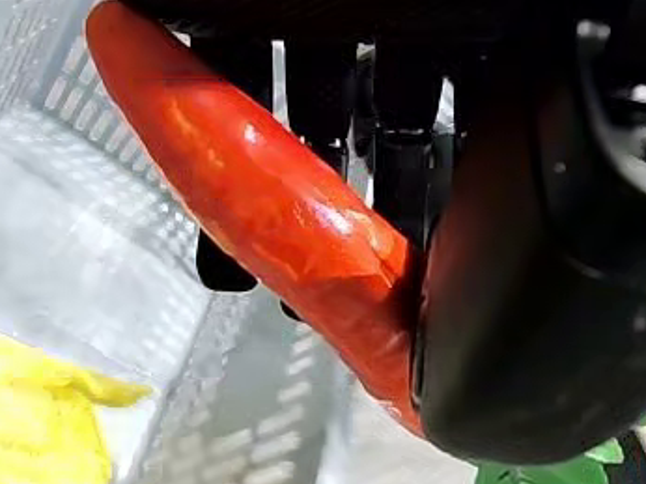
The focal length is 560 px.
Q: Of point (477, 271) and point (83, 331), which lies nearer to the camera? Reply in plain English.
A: Between point (477, 271) and point (83, 331), the one more in the foreground is point (477, 271).
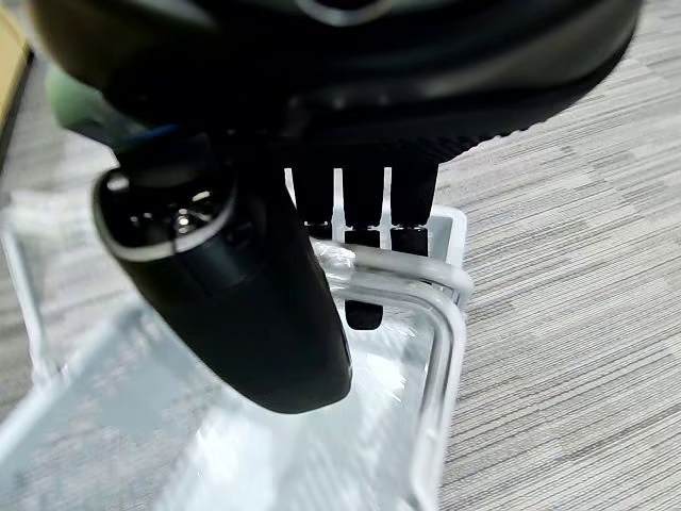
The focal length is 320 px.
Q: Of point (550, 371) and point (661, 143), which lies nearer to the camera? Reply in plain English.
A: Between point (550, 371) and point (661, 143), the one more in the foreground is point (550, 371).
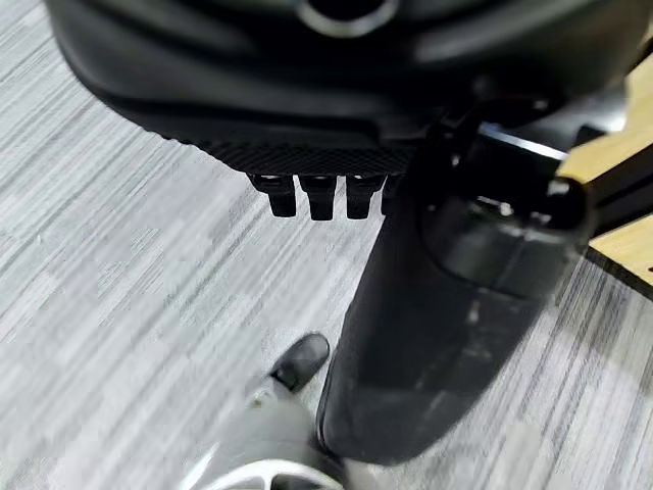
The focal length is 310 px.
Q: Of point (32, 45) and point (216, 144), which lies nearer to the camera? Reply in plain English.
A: Between point (32, 45) and point (216, 144), the one more in the foreground is point (216, 144).
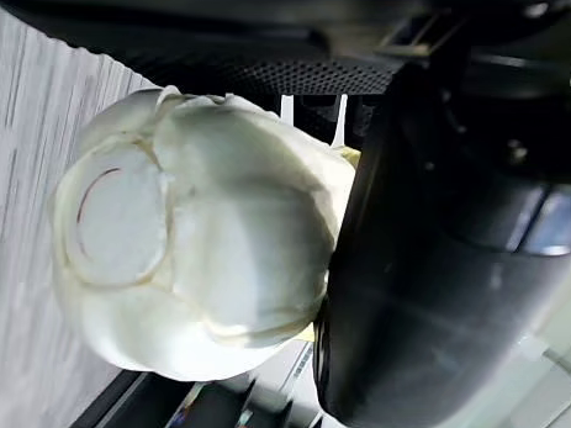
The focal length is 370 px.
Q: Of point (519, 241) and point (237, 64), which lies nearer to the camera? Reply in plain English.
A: Between point (519, 241) and point (237, 64), the one more in the foreground is point (519, 241).
